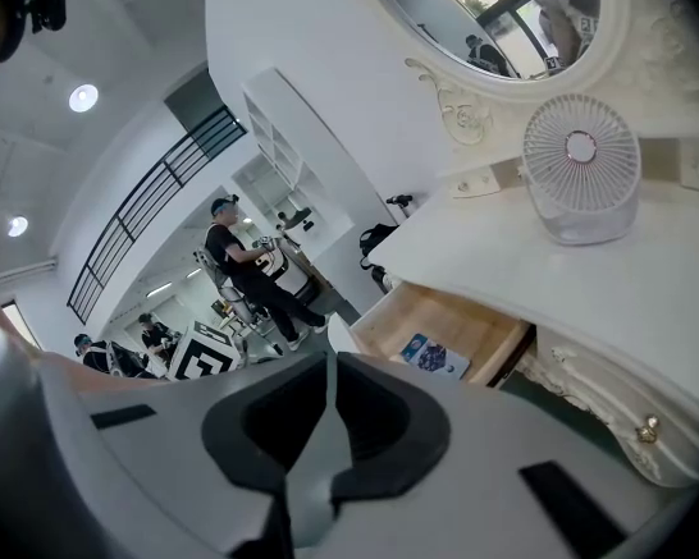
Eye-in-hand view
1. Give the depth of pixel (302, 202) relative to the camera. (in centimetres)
361.4
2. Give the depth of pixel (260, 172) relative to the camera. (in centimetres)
332.7
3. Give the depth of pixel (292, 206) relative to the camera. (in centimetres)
369.7
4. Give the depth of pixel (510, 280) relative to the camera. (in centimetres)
23.5
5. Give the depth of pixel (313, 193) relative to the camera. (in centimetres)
164.6
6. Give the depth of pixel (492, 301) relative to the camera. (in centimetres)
24.1
